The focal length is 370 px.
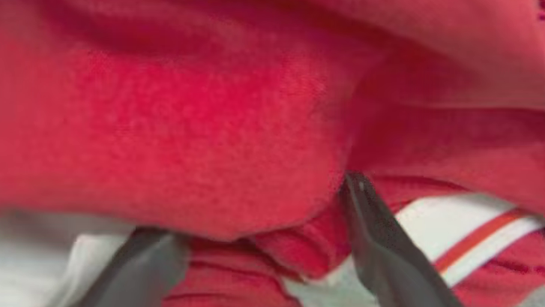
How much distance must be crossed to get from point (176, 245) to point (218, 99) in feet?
0.121

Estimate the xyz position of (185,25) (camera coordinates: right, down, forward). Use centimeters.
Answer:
(-1.9, -2.7, 8.0)

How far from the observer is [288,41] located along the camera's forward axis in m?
0.082

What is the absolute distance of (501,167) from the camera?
0.333 ft

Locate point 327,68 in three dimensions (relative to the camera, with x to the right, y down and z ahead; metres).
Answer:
(0.012, -0.019, 0.084)

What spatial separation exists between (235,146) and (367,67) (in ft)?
0.115

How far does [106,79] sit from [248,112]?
0.033m

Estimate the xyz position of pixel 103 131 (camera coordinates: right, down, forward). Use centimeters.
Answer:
(-3.7, -0.5, 8.0)

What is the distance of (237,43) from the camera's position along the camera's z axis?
3.21 inches

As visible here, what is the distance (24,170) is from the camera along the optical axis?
0.249 feet

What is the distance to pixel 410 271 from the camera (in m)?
0.072

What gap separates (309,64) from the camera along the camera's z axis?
0.272ft

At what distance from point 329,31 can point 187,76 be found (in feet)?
0.106

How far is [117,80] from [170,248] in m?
0.040

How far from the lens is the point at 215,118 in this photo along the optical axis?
0.083 metres

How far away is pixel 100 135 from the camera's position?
8.0cm

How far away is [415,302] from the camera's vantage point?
0.067 meters
